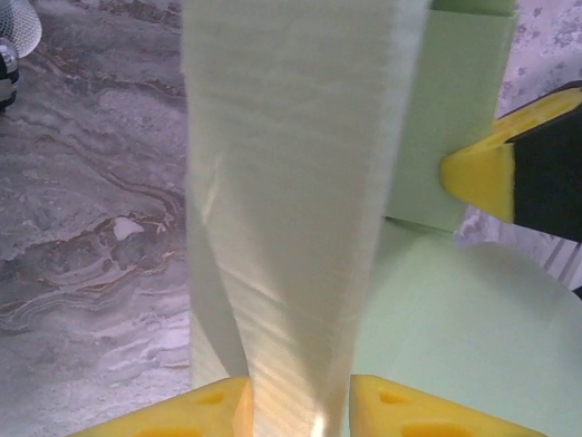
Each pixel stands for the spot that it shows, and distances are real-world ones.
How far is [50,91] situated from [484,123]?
1.079 ft

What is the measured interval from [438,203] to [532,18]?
636 mm

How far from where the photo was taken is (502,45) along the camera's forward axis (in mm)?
175

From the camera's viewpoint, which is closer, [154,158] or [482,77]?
[482,77]

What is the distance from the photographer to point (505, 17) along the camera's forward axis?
170 millimetres

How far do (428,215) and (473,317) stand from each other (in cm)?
5.4

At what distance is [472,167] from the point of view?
0.617 ft

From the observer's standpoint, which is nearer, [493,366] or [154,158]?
[493,366]

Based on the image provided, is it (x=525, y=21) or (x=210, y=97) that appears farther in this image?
(x=525, y=21)

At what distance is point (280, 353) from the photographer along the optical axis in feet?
0.290

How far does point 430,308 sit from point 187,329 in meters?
0.205

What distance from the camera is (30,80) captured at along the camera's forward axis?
0.351 m

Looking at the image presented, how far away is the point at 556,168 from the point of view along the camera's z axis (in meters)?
0.167

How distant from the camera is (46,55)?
0.368 meters

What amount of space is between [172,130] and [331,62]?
361 millimetres

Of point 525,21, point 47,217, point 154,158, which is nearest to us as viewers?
point 47,217

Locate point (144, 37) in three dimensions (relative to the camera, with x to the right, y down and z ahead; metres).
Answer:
(-0.144, -0.177, 0.433)

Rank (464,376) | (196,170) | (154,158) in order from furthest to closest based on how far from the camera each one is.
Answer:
(154,158) → (464,376) → (196,170)

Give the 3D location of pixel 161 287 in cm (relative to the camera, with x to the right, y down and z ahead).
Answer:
(-9.9, 5.2, 33.1)

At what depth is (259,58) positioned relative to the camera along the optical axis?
0.070 metres

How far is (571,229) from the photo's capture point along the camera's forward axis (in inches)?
6.83

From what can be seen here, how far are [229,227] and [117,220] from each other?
0.278 metres

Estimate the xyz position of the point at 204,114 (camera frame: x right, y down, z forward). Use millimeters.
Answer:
(-16, -19, 82)
